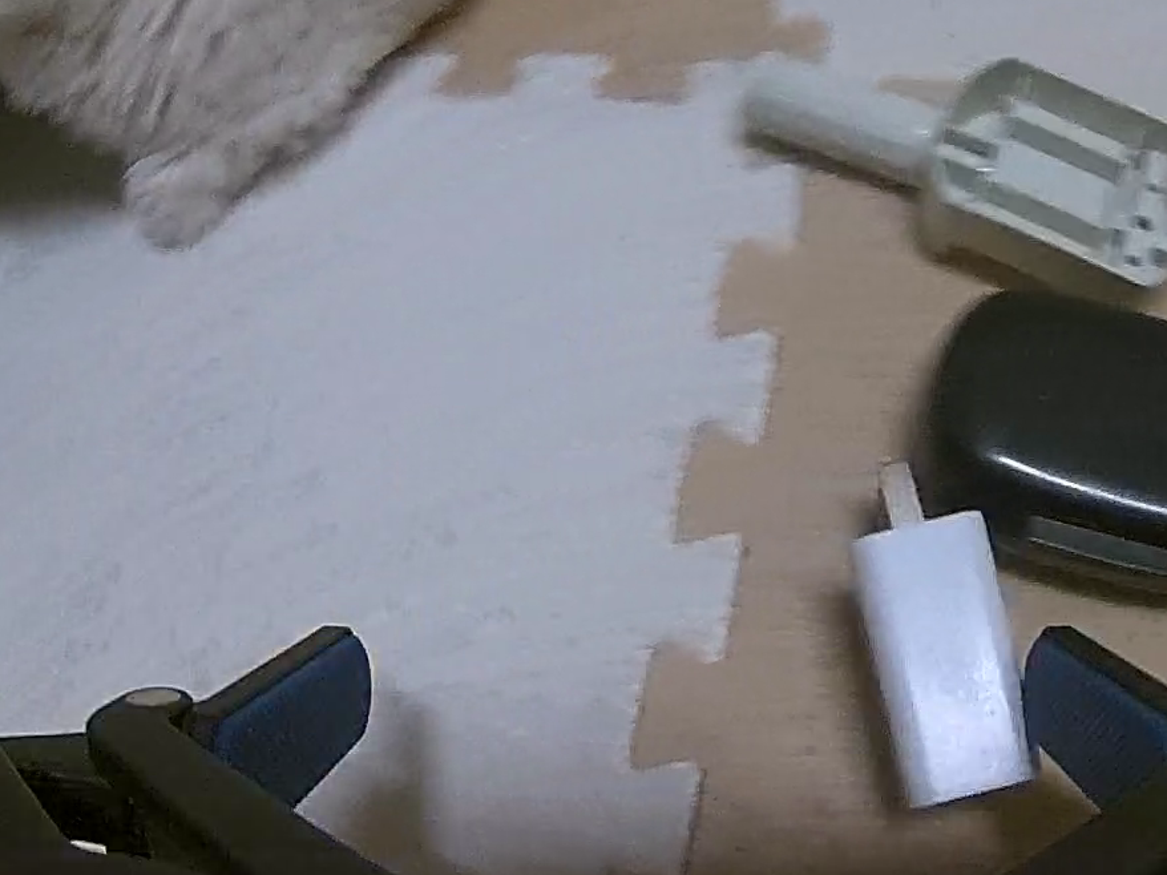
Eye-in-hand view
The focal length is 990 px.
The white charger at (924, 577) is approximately 0.023 meters in width.
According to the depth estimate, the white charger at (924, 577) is 0.158 meters from the camera.
